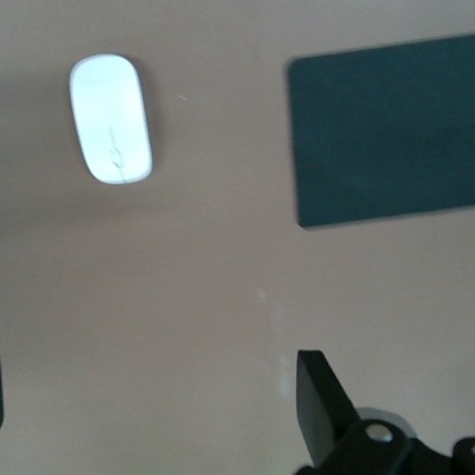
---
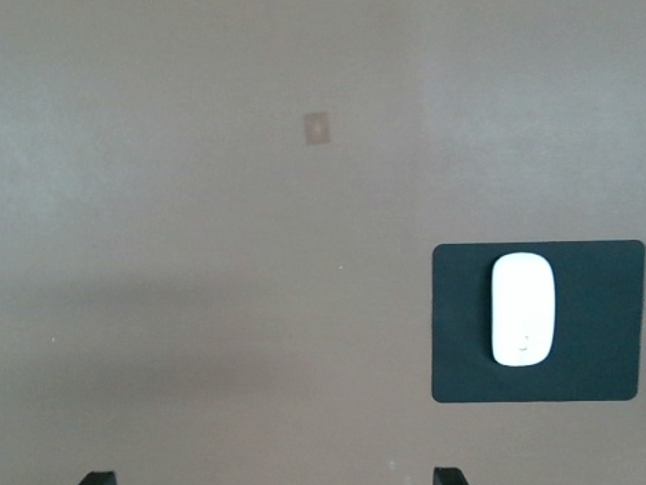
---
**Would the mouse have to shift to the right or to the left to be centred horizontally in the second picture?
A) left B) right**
A) left

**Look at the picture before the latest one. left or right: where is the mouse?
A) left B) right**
A) left

